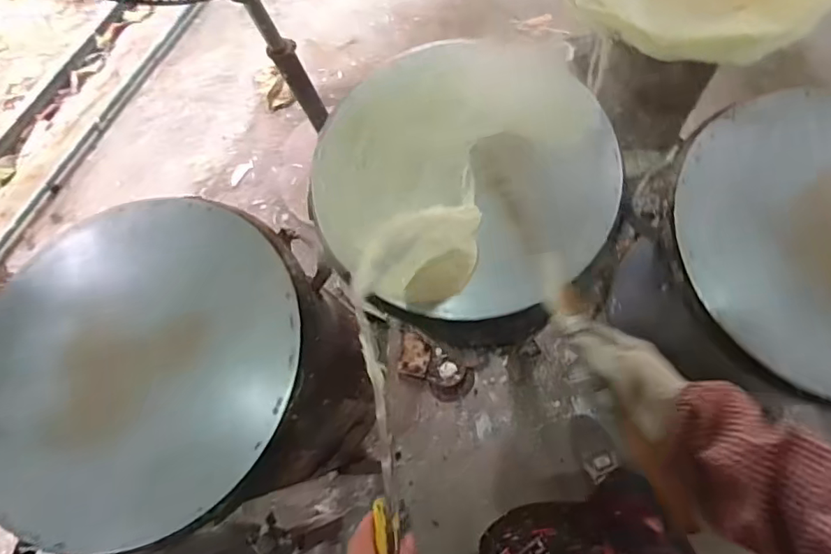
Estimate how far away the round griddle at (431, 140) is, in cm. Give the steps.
Opposite edges: (308, 180), (623, 180)
Actual size ≈ 39.5 cm
Size in the image = 623 - 308 = 315 px
Focal length ≈ 530 px
Depth = focal length · actual size / size in the image = 530 · 39.5 / 315 = 66.5 cm
